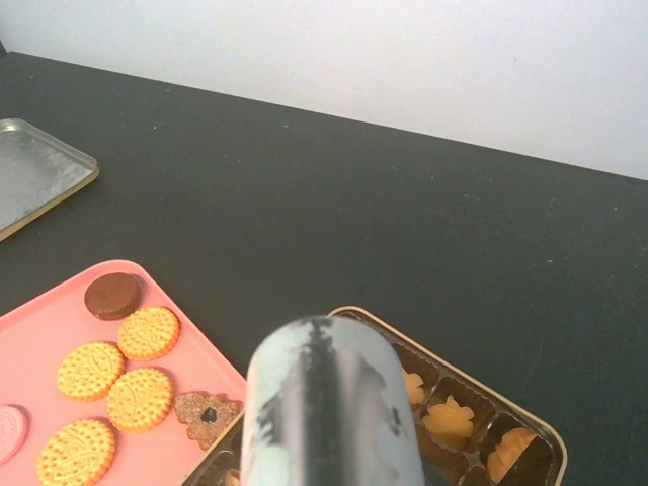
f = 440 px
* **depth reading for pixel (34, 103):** 61.2cm.
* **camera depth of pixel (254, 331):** 38.0cm.
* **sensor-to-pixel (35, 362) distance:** 35.3cm.
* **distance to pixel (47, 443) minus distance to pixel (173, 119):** -29.0cm.
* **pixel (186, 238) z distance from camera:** 45.0cm.
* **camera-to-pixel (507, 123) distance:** 56.1cm.
